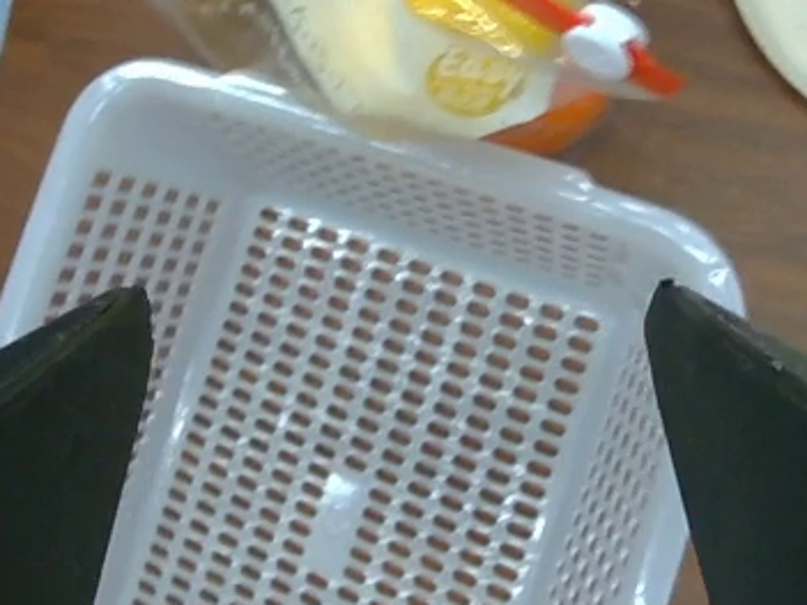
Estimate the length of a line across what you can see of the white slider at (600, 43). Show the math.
Real size ≈ 1.6 cm
Edges: (586, 73), (619, 7)
Size in the image = √((619 - 586)² + (73 - 7)²) = 74 px
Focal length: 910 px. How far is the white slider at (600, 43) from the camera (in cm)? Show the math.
Depth = focal length × real size / size in the image = 910 × 1.6 / 74 = 19.7 cm
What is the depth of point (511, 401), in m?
0.403
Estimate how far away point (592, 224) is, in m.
0.312
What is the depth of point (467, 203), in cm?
34.5
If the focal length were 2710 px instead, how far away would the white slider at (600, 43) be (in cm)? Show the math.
Depth = focal length × real size / size in the image = 2710 × 1.6 / 74 = 58.6 cm
